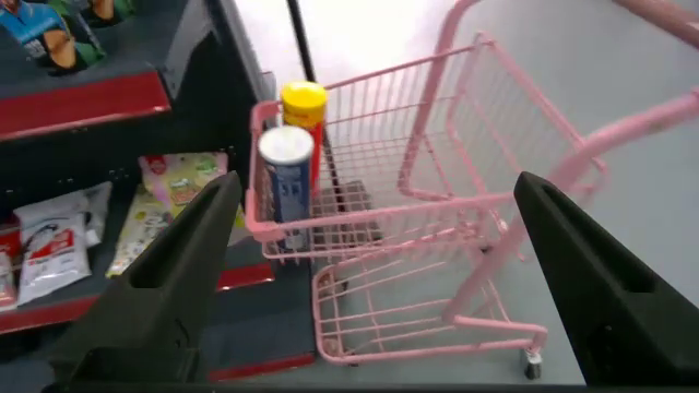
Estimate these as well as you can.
Query: Which piece, right or left, would the translucent white lid land in if the picture were sliced top to bottom at a point between the cart and the translucent white lid?
Result: left
Query: Does the translucent white lid fall short of being as close to the camera as the cart?
Result: no
Query: A lid slides in horizontally and hides the cart only after hiding the translucent white lid. From which side of the image does it enter: right or left?
Result: left
Query: Is the claim 'the cart is nearer the camera than the translucent white lid' false?
Result: yes
